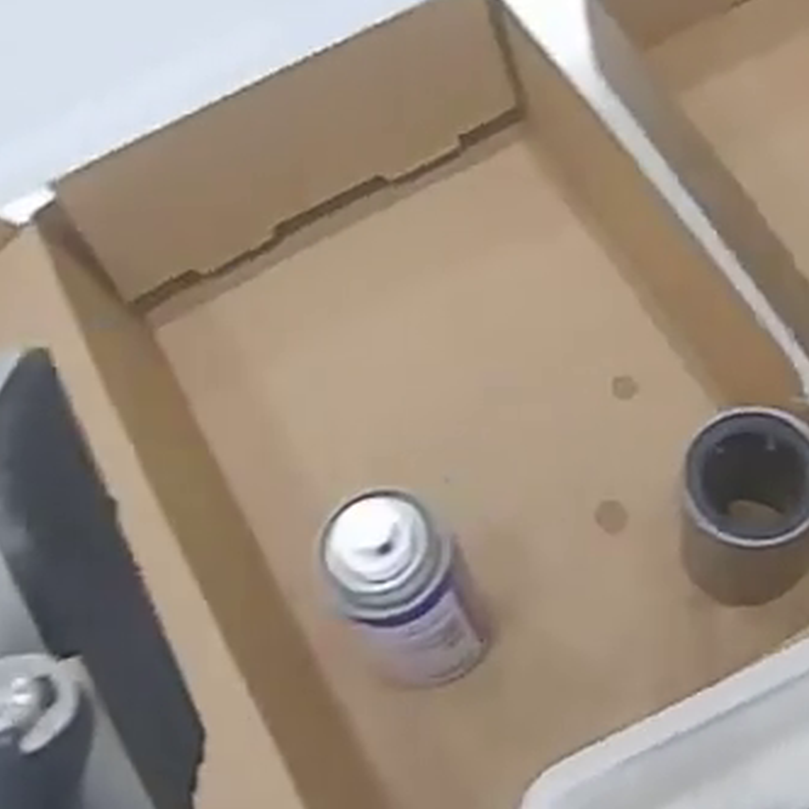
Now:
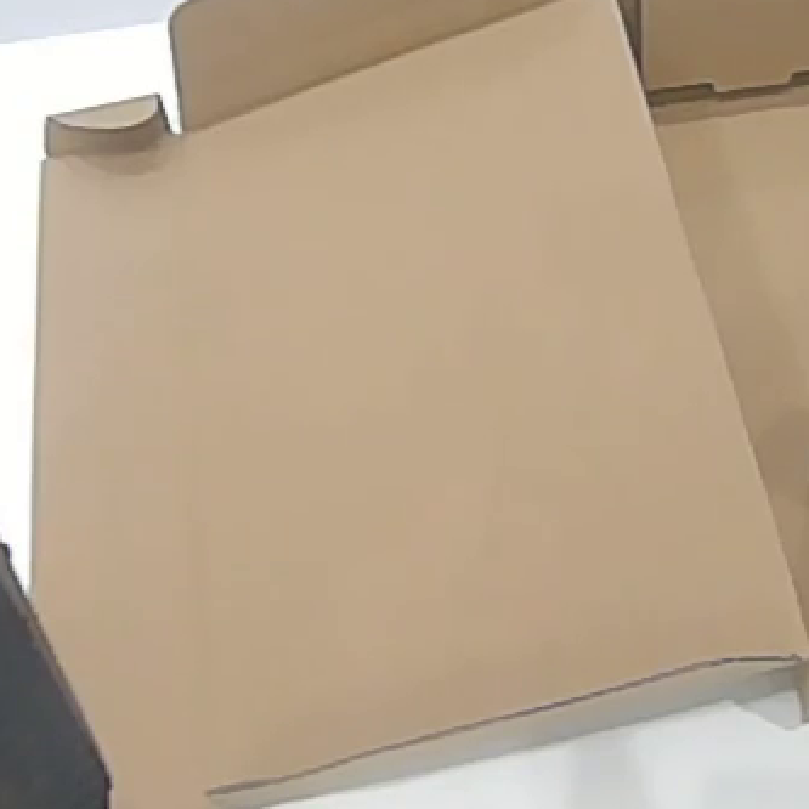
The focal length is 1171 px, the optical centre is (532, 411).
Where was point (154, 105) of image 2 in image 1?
out of view
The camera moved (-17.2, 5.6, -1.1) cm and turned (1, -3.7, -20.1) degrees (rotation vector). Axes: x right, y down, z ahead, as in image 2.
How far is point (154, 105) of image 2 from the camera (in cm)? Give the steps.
Match in image 1: out of view, so can't triangulate
Estimated depth ~ 52.5 cm
